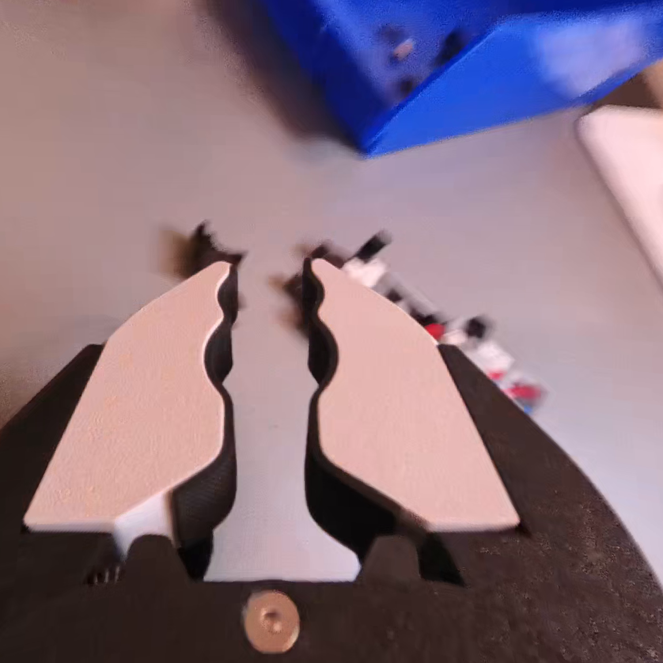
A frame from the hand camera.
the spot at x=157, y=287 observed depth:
7.6 inches
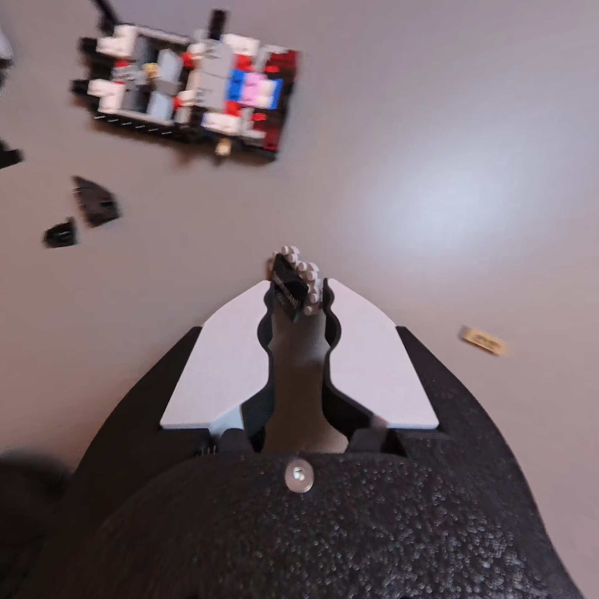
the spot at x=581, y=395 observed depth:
6.0 inches
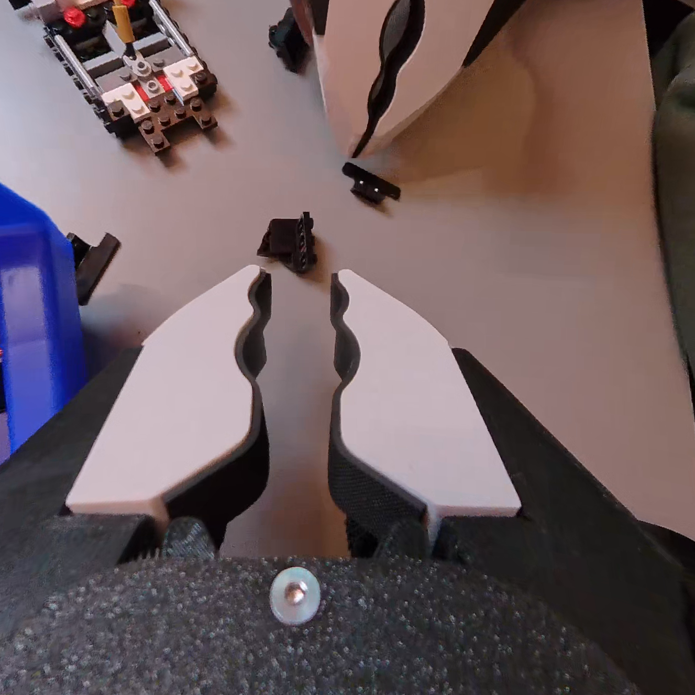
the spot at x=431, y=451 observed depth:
3.0 inches
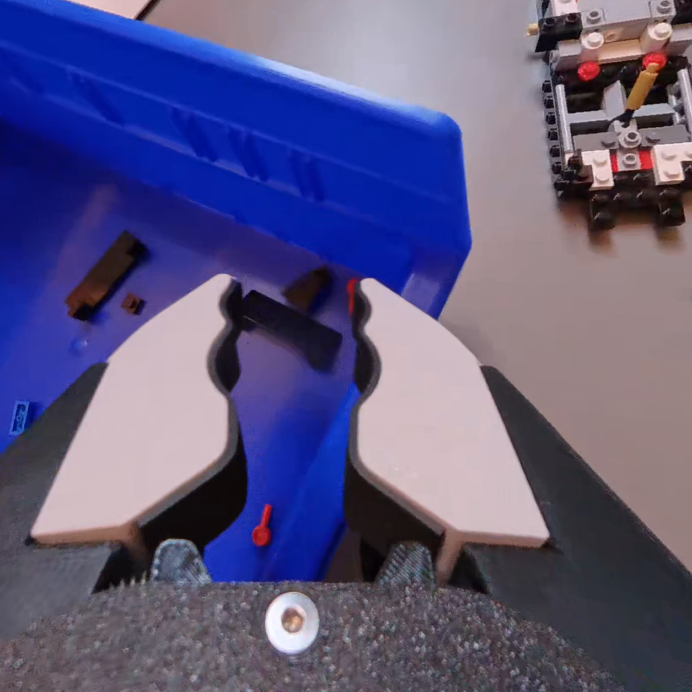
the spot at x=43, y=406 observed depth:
8.1 inches
